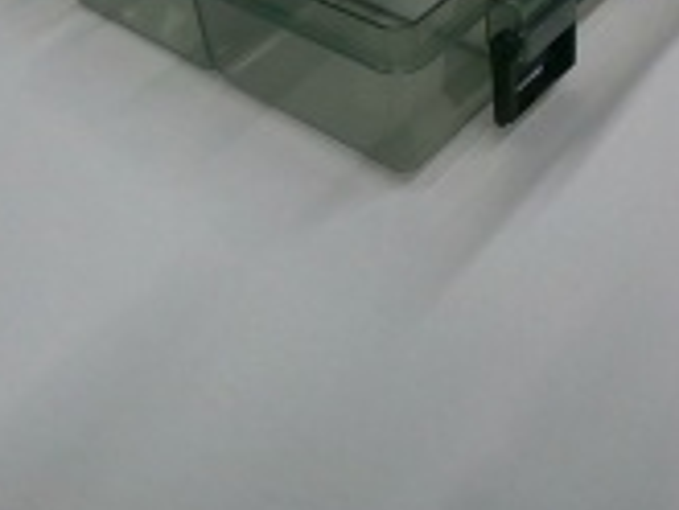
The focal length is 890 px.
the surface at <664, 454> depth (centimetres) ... 15.6
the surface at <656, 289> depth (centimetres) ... 17.7
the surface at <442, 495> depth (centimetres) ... 15.4
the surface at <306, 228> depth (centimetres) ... 19.4
